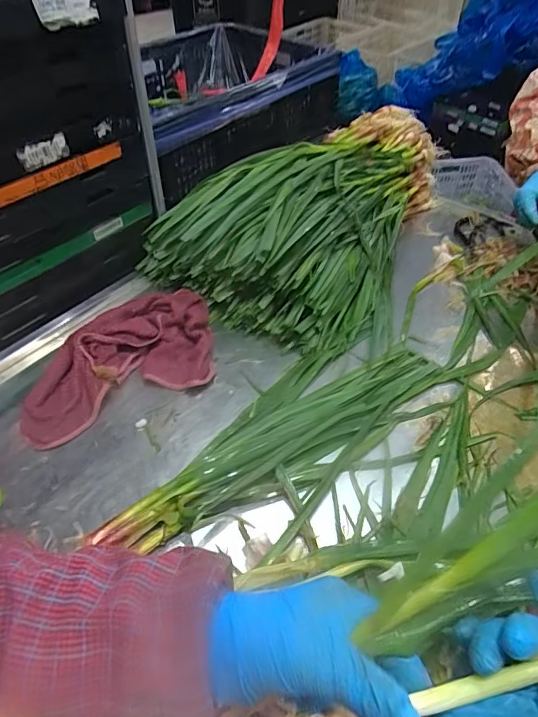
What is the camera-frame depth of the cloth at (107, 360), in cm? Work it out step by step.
Edges: (20, 412), (212, 332)
True span parallel to the image plane ≈ 31.3 cm
Apparent span = √((212 − 20)² + (412 − 332)²) = 208 px
Focal length ≈ 480 px
Depth = focal length × true span ÷ apparent span = 480 × 31.3 ÷ 208 = 72.2 cm
